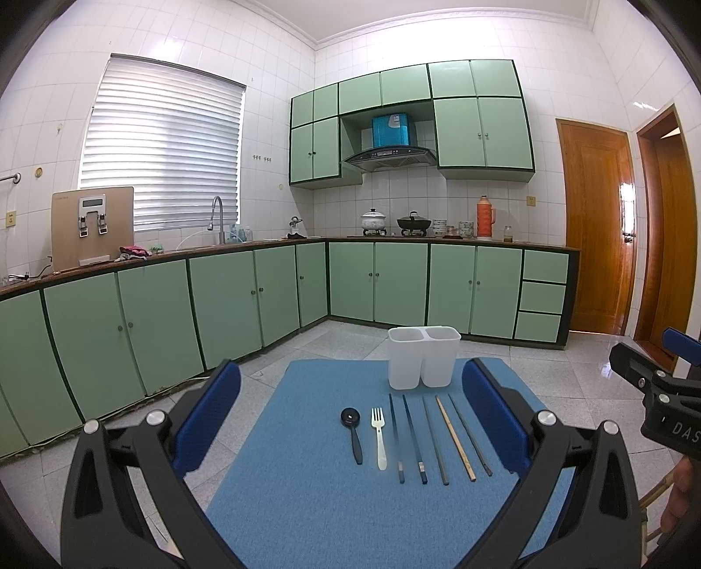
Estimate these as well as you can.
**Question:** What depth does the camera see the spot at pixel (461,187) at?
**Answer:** Approximately 2.26 m.

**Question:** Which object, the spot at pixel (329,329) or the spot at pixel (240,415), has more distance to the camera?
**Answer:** The spot at pixel (329,329).

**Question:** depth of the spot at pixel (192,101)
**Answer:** Approximately 1.48 m.

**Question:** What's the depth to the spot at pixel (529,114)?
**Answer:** Approximately 1.73 m.

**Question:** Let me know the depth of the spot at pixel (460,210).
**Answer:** Approximately 2.31 m.

